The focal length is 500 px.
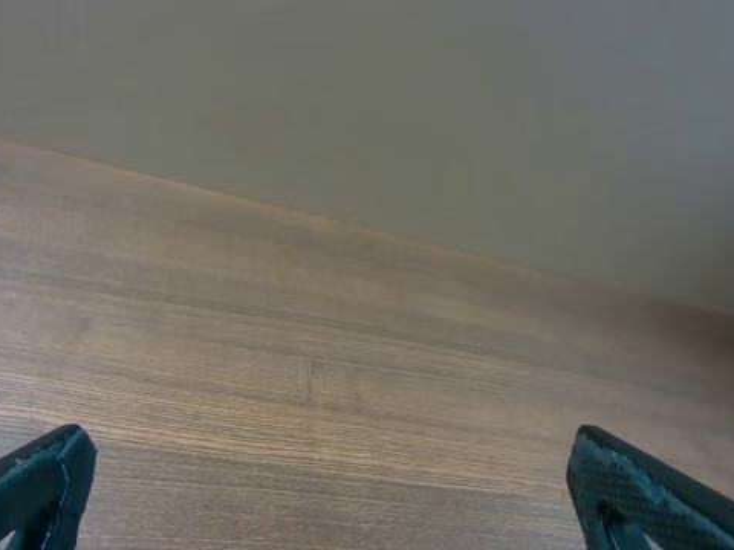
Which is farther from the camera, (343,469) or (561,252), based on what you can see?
(561,252)

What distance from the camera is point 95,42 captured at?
48.0 cm

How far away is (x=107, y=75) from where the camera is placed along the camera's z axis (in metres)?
0.498

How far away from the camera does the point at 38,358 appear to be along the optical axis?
0.292 metres

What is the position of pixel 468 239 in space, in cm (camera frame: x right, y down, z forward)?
(13.3, -4.7, 66.4)

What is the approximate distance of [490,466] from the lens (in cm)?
35.1

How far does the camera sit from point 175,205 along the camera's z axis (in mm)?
516

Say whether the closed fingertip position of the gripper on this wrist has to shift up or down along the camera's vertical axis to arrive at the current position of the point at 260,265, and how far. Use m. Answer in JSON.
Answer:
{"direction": "up", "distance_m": 0.043}

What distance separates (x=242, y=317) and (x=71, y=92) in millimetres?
327

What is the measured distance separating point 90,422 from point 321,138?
1.293 feet

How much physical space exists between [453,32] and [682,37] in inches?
10.03

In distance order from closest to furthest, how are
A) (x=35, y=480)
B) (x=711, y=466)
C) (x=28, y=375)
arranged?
1. (x=35, y=480)
2. (x=28, y=375)
3. (x=711, y=466)

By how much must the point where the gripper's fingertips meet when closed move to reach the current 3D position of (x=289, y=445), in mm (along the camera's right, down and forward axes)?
(-41, 72, 211)

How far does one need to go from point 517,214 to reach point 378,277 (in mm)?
233

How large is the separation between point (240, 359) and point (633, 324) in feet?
1.729

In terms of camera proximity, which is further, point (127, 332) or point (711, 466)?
point (711, 466)

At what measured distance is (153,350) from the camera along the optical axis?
332 mm

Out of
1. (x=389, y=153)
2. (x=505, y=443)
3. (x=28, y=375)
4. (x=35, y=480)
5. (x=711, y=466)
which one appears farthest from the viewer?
(x=389, y=153)

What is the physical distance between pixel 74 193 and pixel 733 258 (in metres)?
0.857

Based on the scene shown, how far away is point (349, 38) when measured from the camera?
0.512 m

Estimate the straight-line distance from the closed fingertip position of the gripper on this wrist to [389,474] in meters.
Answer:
0.238

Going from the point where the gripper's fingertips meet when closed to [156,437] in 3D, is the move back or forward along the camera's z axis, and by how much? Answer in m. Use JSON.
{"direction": "forward", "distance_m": 0.181}

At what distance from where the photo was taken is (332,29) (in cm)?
50.5

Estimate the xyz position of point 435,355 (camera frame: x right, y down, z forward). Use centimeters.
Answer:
(5.9, 7.1, 44.5)

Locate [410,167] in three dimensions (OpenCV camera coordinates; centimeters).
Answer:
(5.1, -12.9, 59.9)

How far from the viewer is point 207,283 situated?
1.374 ft

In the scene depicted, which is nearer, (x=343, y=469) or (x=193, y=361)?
(x=343, y=469)
